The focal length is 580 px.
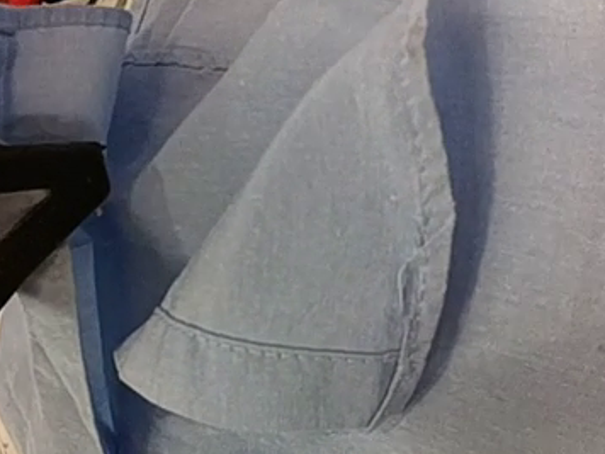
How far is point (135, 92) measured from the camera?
0.220 meters

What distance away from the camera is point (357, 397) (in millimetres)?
109

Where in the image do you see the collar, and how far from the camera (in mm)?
(299, 298), 109 mm

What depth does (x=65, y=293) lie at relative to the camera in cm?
15.7

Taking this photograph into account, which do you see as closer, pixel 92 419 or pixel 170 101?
pixel 92 419

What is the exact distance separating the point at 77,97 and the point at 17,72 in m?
0.018

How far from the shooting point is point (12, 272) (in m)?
0.134

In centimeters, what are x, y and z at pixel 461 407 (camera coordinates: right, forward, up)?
(3.1, 10.6, -3.5)

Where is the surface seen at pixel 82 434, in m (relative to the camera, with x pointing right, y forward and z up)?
(-0.073, 0.175, -0.069)

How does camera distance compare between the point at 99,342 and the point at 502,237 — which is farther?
the point at 99,342

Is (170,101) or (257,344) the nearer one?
(257,344)

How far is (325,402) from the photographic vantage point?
0.362 ft

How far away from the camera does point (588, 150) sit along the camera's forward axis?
8.7 centimetres

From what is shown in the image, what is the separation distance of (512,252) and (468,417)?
0.110 ft

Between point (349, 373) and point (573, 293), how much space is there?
0.044 metres

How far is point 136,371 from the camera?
12.5cm

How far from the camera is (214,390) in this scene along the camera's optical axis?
0.115 meters
